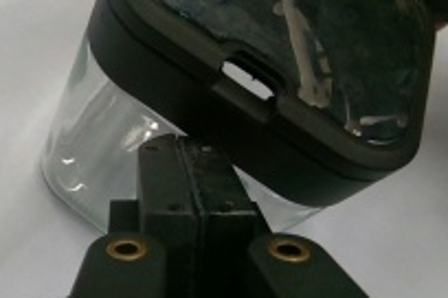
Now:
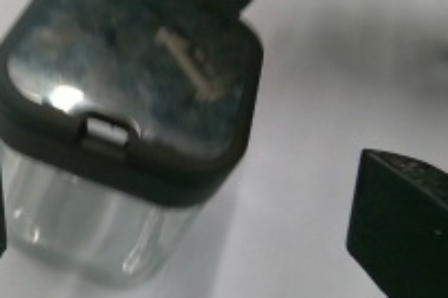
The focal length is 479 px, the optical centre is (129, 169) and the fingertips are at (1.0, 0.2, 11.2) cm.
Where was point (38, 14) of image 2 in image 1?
out of view
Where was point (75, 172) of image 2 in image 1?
[177, 124]
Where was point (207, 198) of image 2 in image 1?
[335, 202]
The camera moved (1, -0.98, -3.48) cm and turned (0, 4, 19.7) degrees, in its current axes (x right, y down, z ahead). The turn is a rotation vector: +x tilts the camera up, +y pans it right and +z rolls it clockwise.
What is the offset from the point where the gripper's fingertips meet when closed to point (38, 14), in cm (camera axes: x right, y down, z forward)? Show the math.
Match in image 1: out of view, so can't triangulate
Estimated depth ≈ 14.3 cm
Right of the camera = (x - centre x) × depth / focal length = (38 - 129) × 14.3 / 479 = -2.7 cm
Down from the camera = (y - centre y) × depth / focal length = (14 - 169) × 14.3 / 479 = -4.6 cm
Offset = (right, down, depth) - fingertips = (-2.7, -4.6, 14.3) - (1.0, 0.2, 11.2) = (-3.7, -4.8, 3.1) cm
Would closing now pinch that exact spot? no
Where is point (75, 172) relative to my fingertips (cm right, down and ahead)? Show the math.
Match in image 1: (177, 124)
Lens distortion: small
Corrected for the turn = (177, 124) rotated by (0, -4, -19.7) degrees = (126, 116)
Disparity in y = 116 - 172 = -56 px
Pixels from centre = 116 - 169 = -53 px
Depth = (focal length × move down - pixels from centre × move ahead) / disparity = (479 × (-0.98) - (-53) × (-3.48)) / (-56) = (-469.42 - 184.44) / (-56) = -653.86 / (-56) = 11.7 cm
Right of the camera = (x - centre x) × depth / focal length = (75 - 129) × 11.7 / 479 = -1.3 cm
Down from the camera = (y - centre y) × depth / focal length = (172 - 169) × 11.7 / 479 = 0.1 cm
Offset = (right, down, depth) - fingertips = (-1.3, 0.1, 11.7) - (1.0, 0.2, 11.2) = (-2.3, -0.1, 0.5) cm
Would closing now pinch that exact spot? maybe
